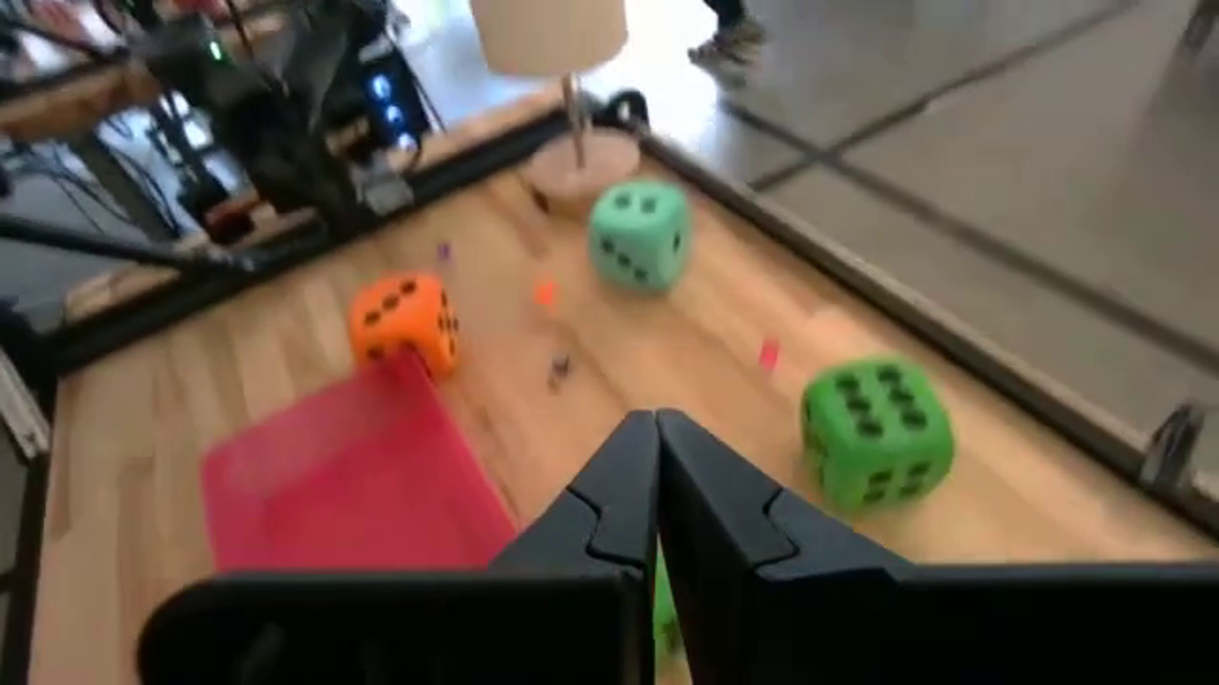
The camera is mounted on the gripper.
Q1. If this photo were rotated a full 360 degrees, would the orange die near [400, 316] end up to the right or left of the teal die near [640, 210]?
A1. left

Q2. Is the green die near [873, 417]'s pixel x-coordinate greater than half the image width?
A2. yes

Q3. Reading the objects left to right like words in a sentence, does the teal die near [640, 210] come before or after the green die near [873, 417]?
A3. before

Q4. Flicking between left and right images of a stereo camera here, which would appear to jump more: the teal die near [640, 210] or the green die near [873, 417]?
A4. the green die

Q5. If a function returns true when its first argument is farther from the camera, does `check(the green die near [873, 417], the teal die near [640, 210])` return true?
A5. no

